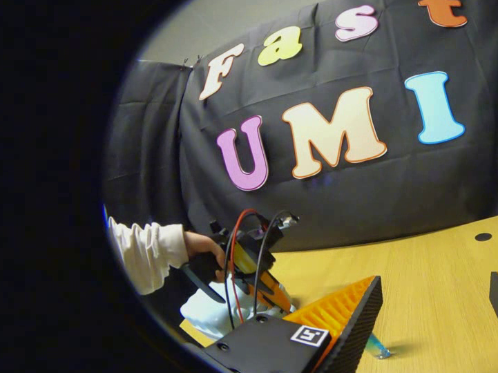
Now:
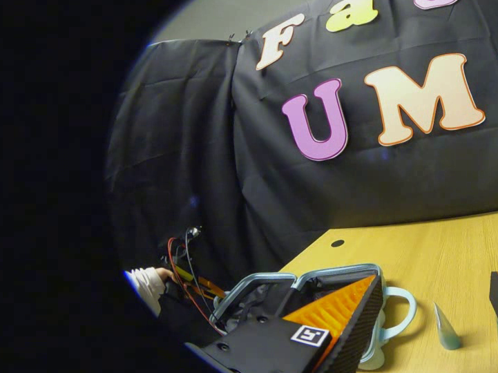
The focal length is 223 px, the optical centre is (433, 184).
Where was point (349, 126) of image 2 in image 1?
[269, 159]
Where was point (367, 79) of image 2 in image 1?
[284, 116]
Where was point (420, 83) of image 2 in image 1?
[328, 119]
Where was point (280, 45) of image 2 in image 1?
[220, 76]
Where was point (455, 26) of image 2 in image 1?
[367, 58]
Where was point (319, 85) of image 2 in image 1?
[245, 121]
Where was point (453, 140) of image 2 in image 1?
[359, 171]
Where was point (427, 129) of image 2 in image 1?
[333, 163]
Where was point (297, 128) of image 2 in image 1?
[228, 159]
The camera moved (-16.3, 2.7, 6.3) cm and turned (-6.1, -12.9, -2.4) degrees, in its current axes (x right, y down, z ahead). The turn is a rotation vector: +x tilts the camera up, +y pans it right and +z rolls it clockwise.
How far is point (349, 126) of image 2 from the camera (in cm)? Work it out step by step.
In image 1: (269, 159)
Lens distortion: too large to triangulate
Depth: about 76.2 cm
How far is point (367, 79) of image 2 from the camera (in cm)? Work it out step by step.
In image 1: (284, 116)
Lens distortion: too large to triangulate
Depth: about 71.5 cm
